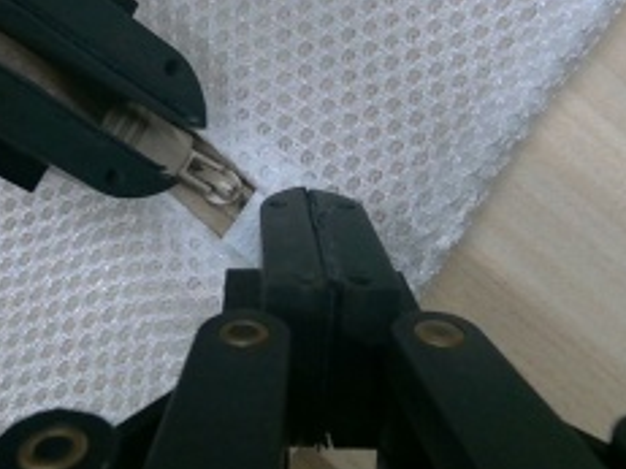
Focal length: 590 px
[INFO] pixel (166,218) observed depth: 12 centimeters
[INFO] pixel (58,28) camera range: 9 centimeters
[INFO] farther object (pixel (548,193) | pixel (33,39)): pixel (548,193)
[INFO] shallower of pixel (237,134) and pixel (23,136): pixel (23,136)
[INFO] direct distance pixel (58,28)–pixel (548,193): 9 centimeters
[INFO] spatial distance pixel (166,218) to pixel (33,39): 4 centimeters
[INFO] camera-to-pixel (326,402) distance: 8 centimeters
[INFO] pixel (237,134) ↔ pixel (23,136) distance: 4 centimeters
